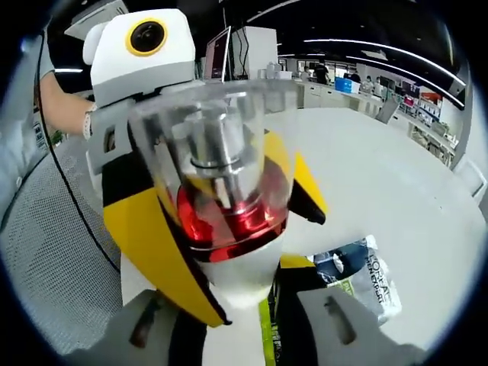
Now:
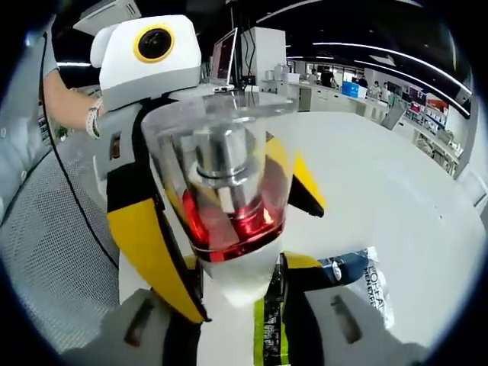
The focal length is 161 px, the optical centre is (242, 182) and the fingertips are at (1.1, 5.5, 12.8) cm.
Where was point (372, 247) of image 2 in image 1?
[370, 235]
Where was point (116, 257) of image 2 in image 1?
[117, 260]
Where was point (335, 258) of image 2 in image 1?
[334, 251]
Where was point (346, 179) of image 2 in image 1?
[345, 173]
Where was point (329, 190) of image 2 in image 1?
[328, 189]
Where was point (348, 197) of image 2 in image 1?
[347, 190]
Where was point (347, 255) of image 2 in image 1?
[346, 246]
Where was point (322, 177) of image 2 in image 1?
[322, 172]
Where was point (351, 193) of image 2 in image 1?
[350, 186]
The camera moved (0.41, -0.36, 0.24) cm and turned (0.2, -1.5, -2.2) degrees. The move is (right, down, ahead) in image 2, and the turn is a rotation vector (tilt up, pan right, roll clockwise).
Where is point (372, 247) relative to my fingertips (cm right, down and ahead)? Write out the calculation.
Match in image 1: (370, 235)
Lens distortion: too large to triangulate
Depth: about 14.7 cm
Right of the camera: about 17.2 cm
Down from the camera: about 8.5 cm
From the fingertips = (right, down, depth) - fingertips = (17.2, 8.5, 14.7) - (1.1, 5.5, 12.8) = (16.1, 3.0, 1.9) cm
Between the fingers? no
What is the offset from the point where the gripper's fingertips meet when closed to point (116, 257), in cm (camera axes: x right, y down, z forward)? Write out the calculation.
Match in image 1: (117, 260)
Lens distortion: too large to triangulate
Depth: about 16.4 cm
Right of the camera: about -18.7 cm
Down from the camera: about 11.1 cm
From the fingertips = (right, down, depth) - fingertips = (-18.7, 11.1, 16.4) - (1.1, 5.5, 12.8) = (-19.8, 5.6, 3.6) cm
Between the fingers? no
